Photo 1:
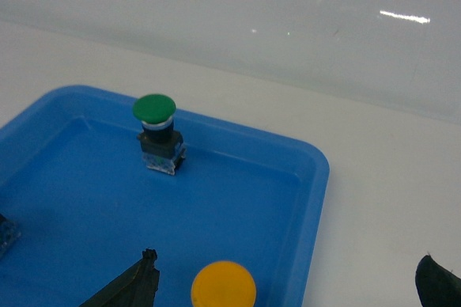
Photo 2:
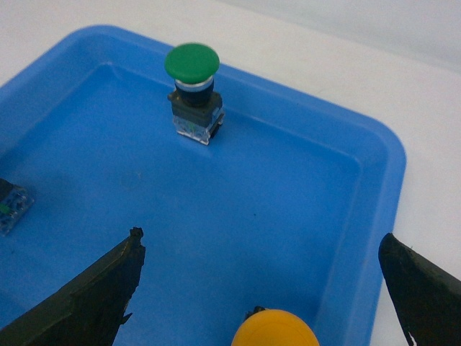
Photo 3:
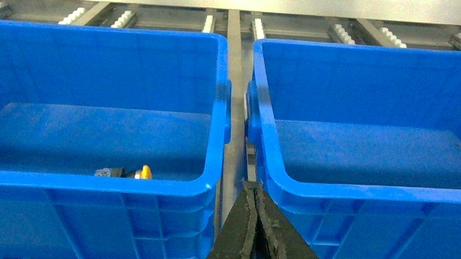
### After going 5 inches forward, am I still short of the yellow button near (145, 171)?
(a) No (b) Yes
b

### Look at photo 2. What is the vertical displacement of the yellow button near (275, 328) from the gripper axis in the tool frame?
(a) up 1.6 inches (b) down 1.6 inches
b

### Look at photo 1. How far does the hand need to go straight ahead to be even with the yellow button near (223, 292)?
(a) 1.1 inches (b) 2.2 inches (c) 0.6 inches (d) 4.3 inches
b

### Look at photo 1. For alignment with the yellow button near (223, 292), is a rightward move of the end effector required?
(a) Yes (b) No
b

